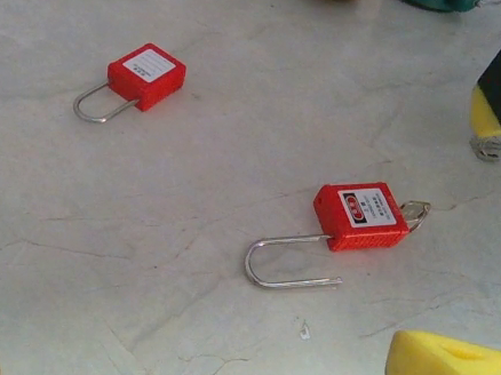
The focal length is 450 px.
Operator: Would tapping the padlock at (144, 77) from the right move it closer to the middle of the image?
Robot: no
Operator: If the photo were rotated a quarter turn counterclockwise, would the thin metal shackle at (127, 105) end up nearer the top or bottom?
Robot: bottom
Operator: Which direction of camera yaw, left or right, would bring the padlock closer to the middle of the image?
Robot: left
